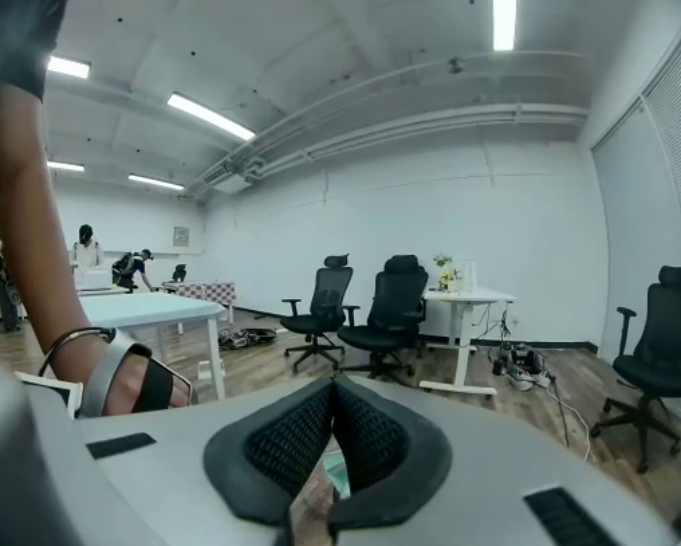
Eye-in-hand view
<question>How far does the point at column 457, row 185 lie from the point of view of this shot? No need to be exact.</question>
<answer>Somewhere near 2.3 meters.</answer>
<question>I need to know which of the point at column 441, row 255 and the point at column 300, row 213 is farther from the camera.</question>
<answer>The point at column 300, row 213, by depth.</answer>
<question>closest to cam between the point at column 422, row 153 and the point at column 512, row 278?</question>
<answer>Looks like the point at column 512, row 278.</answer>
<question>Tell me if the point at column 268, row 353 is nearer to the camera than 5 meters. Reply YES or NO.</question>
<answer>YES</answer>
